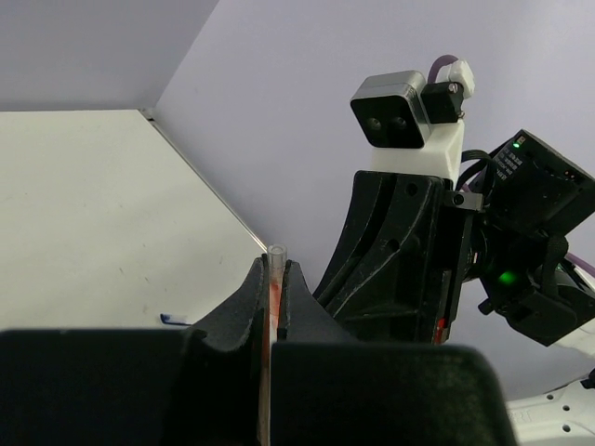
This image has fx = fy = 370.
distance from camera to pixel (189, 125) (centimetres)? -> 79.9cm
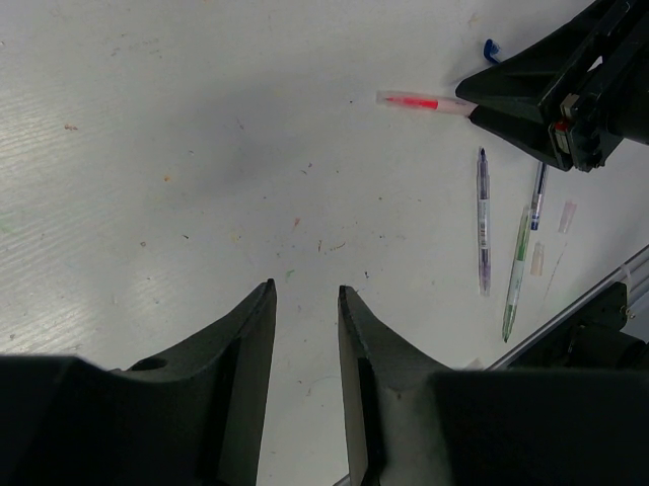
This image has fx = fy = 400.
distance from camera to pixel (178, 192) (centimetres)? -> 25.0cm
